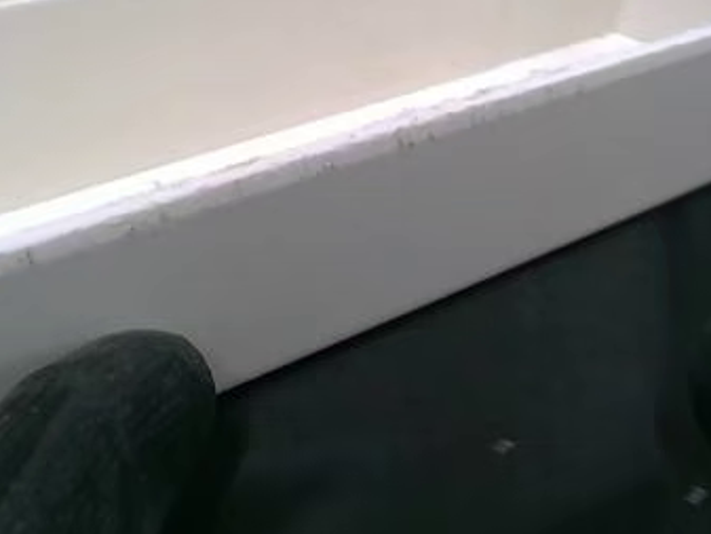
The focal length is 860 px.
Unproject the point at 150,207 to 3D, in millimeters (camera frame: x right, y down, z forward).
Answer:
(-20, -6, 83)

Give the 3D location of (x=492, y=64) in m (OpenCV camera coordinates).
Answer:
(0.028, -0.041, 0.171)

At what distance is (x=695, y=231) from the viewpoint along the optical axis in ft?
0.47

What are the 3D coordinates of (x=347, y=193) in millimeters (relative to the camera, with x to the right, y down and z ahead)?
(-1, -8, 94)

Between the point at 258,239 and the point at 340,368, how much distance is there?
30mm

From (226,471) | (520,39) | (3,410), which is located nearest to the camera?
(3,410)

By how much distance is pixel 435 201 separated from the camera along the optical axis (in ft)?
0.34

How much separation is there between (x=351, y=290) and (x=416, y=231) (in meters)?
0.01

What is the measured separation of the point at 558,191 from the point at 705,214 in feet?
0.13

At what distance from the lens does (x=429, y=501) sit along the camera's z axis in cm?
10.3

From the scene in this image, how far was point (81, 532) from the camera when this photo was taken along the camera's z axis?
67mm

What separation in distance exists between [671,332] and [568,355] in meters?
0.02

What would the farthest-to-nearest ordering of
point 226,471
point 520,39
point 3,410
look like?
point 520,39, point 226,471, point 3,410

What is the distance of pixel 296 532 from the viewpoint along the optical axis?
0.323 feet

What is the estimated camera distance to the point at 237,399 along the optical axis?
11.0cm

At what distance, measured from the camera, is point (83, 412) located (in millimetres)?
73

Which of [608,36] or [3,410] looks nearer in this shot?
[3,410]

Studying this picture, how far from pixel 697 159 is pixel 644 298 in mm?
27

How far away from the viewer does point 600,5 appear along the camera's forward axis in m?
0.18

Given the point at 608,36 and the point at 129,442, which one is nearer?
the point at 129,442

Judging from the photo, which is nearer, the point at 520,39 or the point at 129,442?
the point at 129,442

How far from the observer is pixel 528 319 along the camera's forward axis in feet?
0.41
